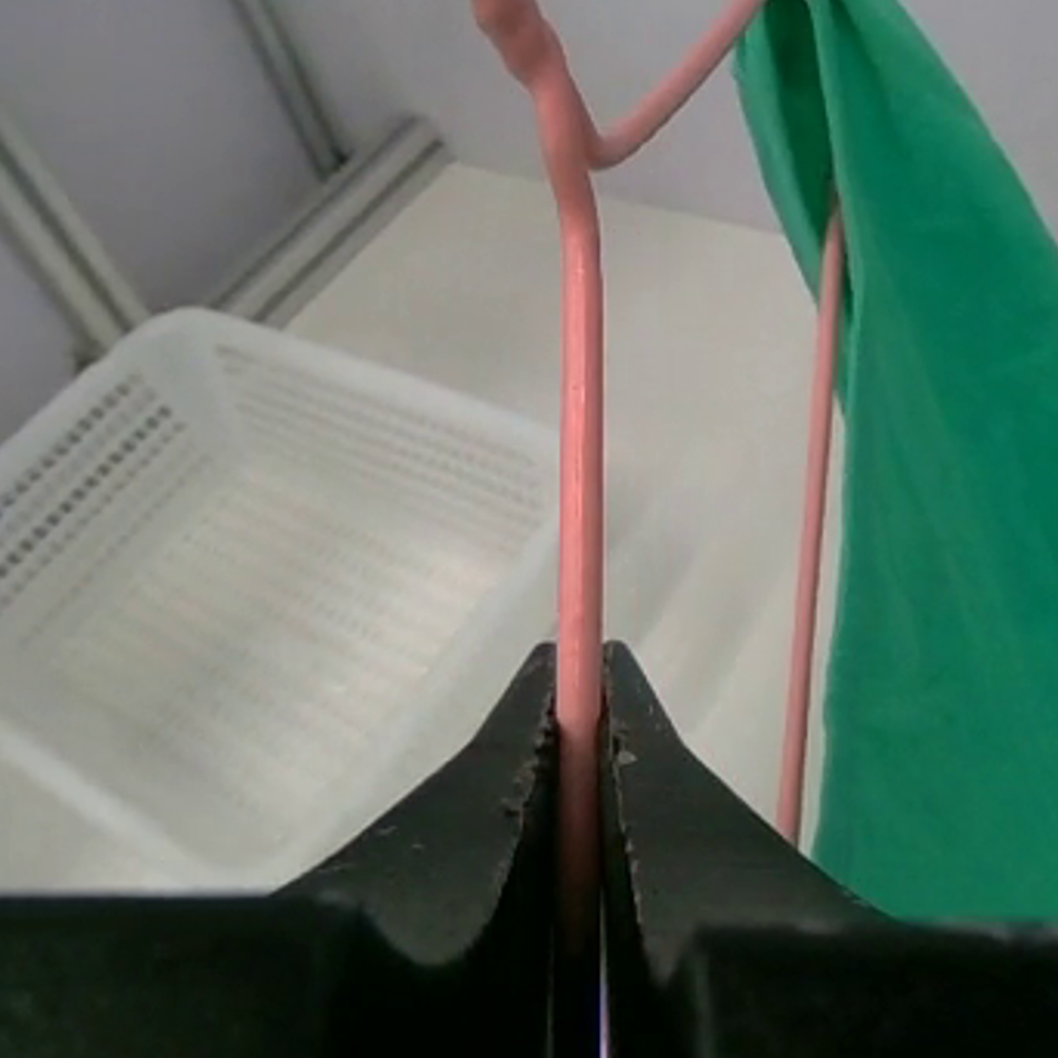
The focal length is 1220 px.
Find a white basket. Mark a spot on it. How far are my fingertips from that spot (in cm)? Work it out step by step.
Where the fingertips would meet: at (578, 664), depth: about 14.9 cm
White basket: at (233, 589), depth: about 72.0 cm
Ahead = object depth - fingertip depth = 72.0 - 14.9 = 57.1 cm
Right of the fingertips: about -22.0 cm
Down from the fingertips: about 3.3 cm
Distance = sqrt(ahead^2 + right^2 + down^2) = sqrt(57.1^2 + (-22.0)^2 + 3.3^2) = 61.3 cm
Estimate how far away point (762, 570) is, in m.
0.646
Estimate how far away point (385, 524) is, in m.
0.718
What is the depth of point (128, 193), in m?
0.911
